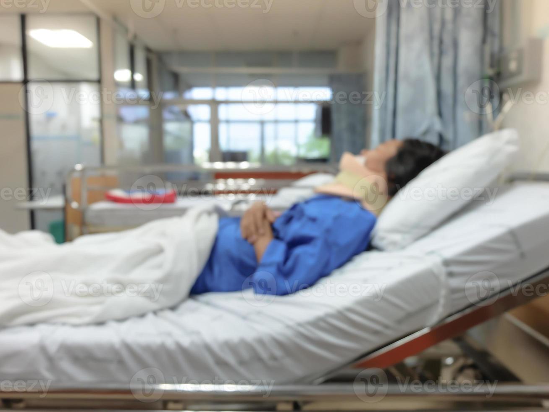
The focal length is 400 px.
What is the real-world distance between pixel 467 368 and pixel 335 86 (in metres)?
2.74

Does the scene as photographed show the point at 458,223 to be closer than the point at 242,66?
Yes

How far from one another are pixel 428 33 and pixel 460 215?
1311 millimetres

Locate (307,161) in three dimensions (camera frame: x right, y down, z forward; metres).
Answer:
(0.35, -0.46, 4.13)

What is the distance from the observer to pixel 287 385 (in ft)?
2.85

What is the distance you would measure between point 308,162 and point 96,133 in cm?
203

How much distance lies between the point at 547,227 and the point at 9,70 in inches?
143

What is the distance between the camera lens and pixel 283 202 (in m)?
2.38

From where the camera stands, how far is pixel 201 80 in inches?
146

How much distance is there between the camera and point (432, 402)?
0.95 metres

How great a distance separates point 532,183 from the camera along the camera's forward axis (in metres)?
1.51

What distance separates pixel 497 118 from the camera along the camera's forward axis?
6.91 ft

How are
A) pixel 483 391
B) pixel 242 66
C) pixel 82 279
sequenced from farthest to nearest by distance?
pixel 242 66
pixel 82 279
pixel 483 391

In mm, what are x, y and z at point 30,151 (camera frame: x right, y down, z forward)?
(-1886, -421, 3131)

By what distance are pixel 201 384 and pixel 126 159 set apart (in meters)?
3.27

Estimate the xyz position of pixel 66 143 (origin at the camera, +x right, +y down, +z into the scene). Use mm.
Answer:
(-1796, -541, 3495)

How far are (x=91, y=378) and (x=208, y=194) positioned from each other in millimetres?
2139

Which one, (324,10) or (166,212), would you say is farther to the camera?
(166,212)

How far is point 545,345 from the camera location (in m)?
1.25

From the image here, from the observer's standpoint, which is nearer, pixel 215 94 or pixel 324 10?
pixel 324 10

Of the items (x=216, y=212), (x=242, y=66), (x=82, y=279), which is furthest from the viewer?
(x=242, y=66)

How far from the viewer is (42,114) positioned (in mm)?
3420

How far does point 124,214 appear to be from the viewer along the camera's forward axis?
243 centimetres
